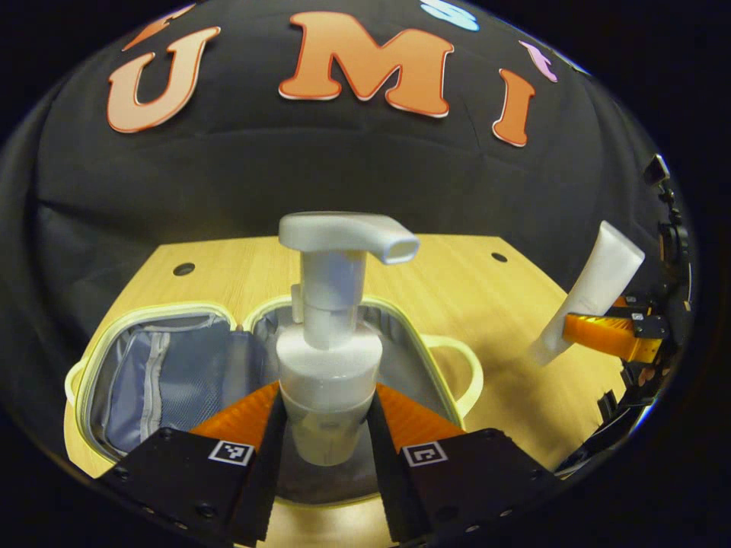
**Question:** Of the two, the suitcase handle at pixel x=463, y=358 and the white pump bottle at pixel x=330, y=366, which is closest to the camera?
**Answer:** white pump bottle

**Question:** Of the two, the surface at x=238, y=101 and the surface at x=161, y=416, which is closest to the camera?
**Answer:** surface at x=161, y=416

**Question:** Of the two, the surface at x=198, y=440 and the surface at x=463, y=189, which is closest to the camera?
**Answer:** surface at x=198, y=440

**Question:** Of the two, the surface at x=348, y=218 and the surface at x=467, y=259, which is closest to the camera?
**Answer:** surface at x=348, y=218

**Question:** Camera distance of the surface at x=185, y=142? I need it in cm. Just the number.
**Answer:** 35.8

**Question:** Please estimate how far the surface at x=238, y=101 lies from the white pump bottle at pixel x=330, y=366. I need it in cm. Just the number.
**Answer:** 56.6

**Question:** Q: distance between the surface at x=161, y=416 and the suitcase handle at pixel x=463, y=358? I need it in cm. Just the number.
**Answer:** 45.9

**Question:** Roughly how far is the surface at x=198, y=440 from the surface at x=467, y=259 in the actual scene? I need it in cm. Just the number.
**Answer:** 75.6

